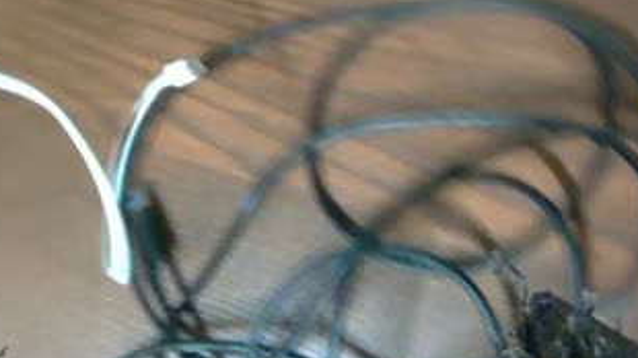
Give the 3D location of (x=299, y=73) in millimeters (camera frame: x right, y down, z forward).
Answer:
(-10, -52, 323)

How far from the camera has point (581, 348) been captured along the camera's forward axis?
8.3 cm

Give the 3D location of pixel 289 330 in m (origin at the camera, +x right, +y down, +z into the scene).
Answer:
(-0.014, 0.067, 0.307)

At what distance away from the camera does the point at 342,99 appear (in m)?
0.32

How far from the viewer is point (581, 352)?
0.272 ft

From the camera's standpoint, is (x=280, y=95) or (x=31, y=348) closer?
(x=280, y=95)

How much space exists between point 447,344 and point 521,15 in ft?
0.47

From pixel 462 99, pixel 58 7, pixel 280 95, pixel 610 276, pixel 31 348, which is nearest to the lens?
pixel 610 276

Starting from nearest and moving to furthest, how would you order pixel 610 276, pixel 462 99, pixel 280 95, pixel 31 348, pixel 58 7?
1. pixel 610 276
2. pixel 462 99
3. pixel 280 95
4. pixel 31 348
5. pixel 58 7

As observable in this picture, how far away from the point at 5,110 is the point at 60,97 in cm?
4.1

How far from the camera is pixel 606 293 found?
27.3 centimetres

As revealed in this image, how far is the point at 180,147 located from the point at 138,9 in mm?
86

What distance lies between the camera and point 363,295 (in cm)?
29.9

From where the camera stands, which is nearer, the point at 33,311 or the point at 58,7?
the point at 33,311

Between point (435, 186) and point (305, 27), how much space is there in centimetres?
9.9

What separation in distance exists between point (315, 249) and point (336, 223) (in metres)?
0.02

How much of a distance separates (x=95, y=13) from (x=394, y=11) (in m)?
0.17

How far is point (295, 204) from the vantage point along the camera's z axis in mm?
314

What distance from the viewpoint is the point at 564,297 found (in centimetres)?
27.7

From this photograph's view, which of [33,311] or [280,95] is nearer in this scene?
[280,95]

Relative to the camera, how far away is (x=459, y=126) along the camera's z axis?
0.977 feet

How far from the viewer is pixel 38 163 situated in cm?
36.2

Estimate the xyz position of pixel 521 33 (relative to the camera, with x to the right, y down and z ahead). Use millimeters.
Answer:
(86, -63, 295)
